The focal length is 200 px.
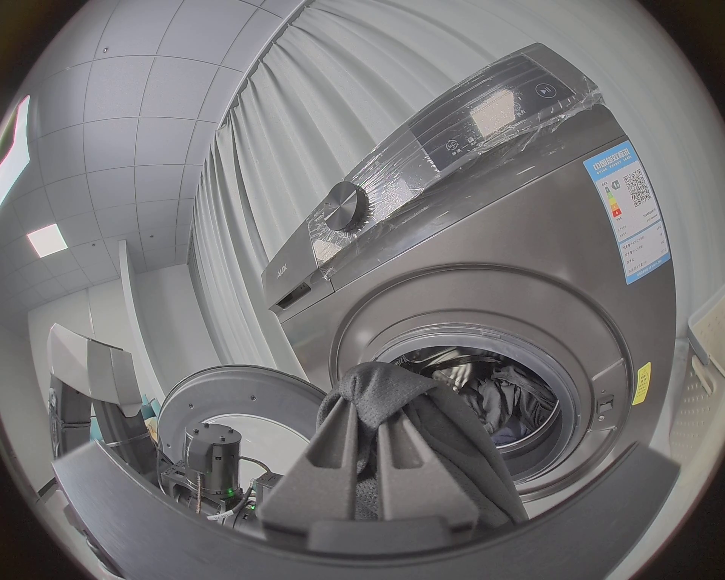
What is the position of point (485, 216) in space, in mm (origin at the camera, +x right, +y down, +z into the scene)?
(106, -63, 148)

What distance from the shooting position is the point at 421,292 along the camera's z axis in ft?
0.70

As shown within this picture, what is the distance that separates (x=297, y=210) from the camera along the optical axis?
0.96 m

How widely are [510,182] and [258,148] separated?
155.3 cm

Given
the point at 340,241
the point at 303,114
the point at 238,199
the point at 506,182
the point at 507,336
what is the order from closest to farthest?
the point at 506,182, the point at 507,336, the point at 340,241, the point at 303,114, the point at 238,199

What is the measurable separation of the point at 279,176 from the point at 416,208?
1135 millimetres

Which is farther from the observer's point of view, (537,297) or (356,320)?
(356,320)

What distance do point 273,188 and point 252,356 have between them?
1294 mm

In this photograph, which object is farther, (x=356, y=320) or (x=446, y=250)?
(x=356, y=320)

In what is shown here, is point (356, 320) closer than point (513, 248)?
No

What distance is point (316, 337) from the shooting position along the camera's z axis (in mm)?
341

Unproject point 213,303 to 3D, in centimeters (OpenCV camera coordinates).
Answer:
(-175.1, 17.5, 194.2)

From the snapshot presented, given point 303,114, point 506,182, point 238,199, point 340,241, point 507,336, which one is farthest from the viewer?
point 238,199

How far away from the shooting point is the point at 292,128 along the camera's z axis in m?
0.85

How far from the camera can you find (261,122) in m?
1.02

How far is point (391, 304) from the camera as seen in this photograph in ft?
0.79

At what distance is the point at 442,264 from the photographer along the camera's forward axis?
0.602ft

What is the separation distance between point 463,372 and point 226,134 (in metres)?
2.61

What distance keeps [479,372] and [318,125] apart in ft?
4.04

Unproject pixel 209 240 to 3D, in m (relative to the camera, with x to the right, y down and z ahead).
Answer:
(-1.571, -0.494, 1.654)

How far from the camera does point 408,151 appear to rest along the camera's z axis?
0.17 meters

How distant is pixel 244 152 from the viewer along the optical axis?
1207 mm

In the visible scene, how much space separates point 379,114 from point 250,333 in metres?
1.59
